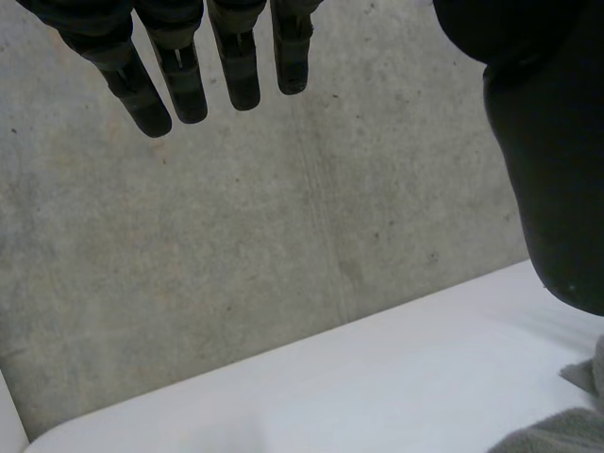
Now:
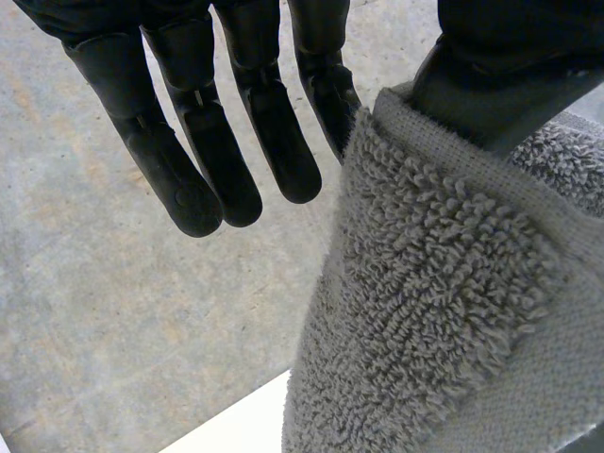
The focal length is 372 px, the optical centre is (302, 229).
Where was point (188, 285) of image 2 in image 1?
[185, 259]
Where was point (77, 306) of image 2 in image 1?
[79, 257]
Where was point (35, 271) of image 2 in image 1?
[44, 216]
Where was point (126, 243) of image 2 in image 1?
[135, 207]
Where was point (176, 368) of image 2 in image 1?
[160, 331]
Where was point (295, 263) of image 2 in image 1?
[291, 260]
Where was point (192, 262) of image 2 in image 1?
[193, 239]
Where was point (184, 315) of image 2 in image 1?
[177, 286]
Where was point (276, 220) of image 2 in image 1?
[281, 215]
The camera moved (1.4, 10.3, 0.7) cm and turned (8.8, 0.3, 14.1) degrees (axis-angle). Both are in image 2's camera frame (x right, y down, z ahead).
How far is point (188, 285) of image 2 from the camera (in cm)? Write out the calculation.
In image 1: (185, 259)
Lens distortion: small
With the camera's turn undone = (185, 259) rotated by (-8.8, -0.3, -14.1) degrees = (198, 346)
Disparity in y = 346 - 285 = 61 px
Pixels from centre = 346 - 229 = 117 px
Depth = (focal length * move down - pixels from centre * move ahead) / disparity = (372 * 10.3 - 117 * 0.7) / 61 = (3831.6 - 81.9) / 61 = 3749.7 / 61 = 61.5 cm
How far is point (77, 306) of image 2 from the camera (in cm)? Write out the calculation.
In image 1: (79, 257)
Lens distortion: small
With the camera's turn undone = (79, 257) rotated by (-8.8, -0.3, -14.1) degrees = (90, 372)
Disparity in y = 372 - 306 = 66 px
Pixels from centre = 372 - 229 = 143 px
Depth = (focal length * move down - pixels from centre * move ahead) / disparity = (372 * 10.3 - 143 * 0.7) / 66 = (3831.6 - 100.1) / 66 = 3731.5 / 66 = 56.5 cm
